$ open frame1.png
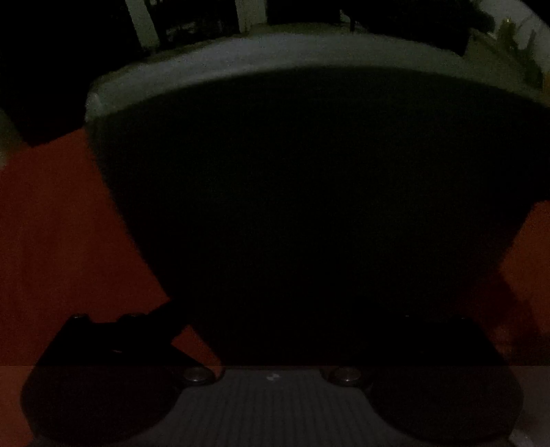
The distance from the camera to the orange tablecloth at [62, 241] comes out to 33.4 centimeters.
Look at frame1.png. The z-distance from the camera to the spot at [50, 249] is 32.7 centimeters.
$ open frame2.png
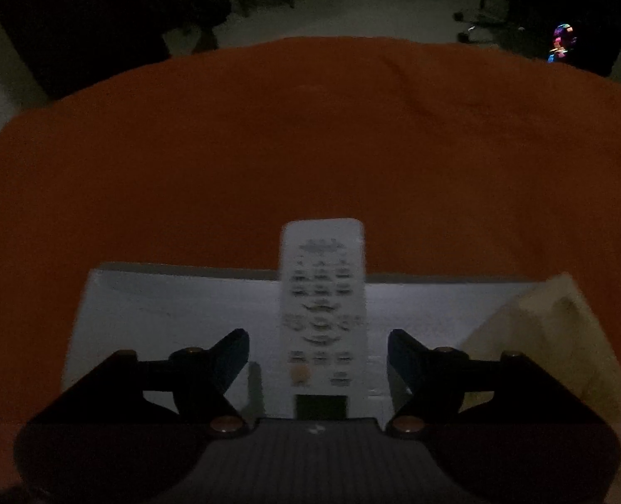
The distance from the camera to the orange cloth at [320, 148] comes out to 27.7 centimeters.
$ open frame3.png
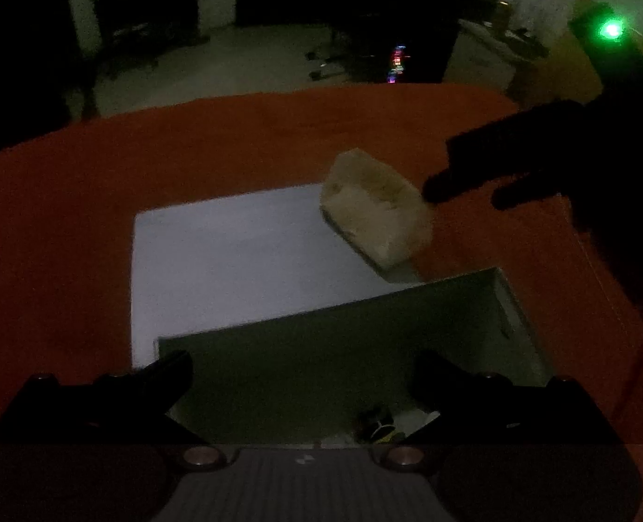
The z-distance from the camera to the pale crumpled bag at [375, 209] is 44.4 centimeters.
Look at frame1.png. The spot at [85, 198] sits 37.5 centimeters from the camera.
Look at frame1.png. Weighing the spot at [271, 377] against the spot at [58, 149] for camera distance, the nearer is the spot at [271, 377].
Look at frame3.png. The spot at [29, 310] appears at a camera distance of 37.5 centimeters.
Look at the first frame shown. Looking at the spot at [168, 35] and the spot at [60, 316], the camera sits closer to the spot at [60, 316].
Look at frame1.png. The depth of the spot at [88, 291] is 29.1 centimeters.
